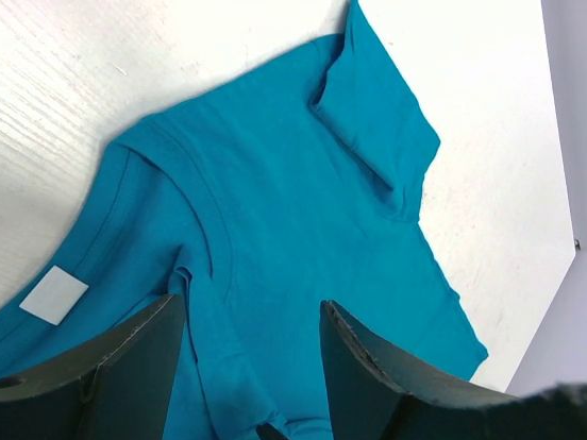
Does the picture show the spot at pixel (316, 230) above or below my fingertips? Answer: Above.
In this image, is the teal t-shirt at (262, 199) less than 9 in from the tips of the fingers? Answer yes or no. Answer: Yes.
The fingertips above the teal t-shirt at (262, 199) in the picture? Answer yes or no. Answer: No.
